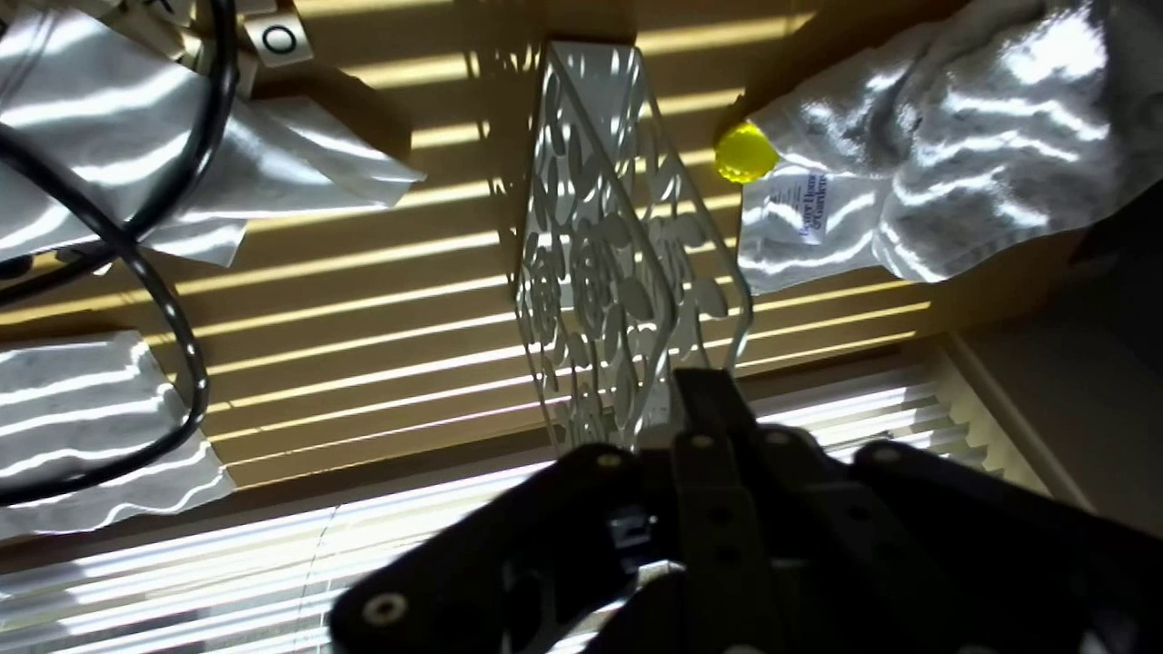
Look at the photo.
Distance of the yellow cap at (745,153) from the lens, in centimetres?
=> 33.1 centimetres.
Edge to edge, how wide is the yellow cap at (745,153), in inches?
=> 1.1 inches or so.
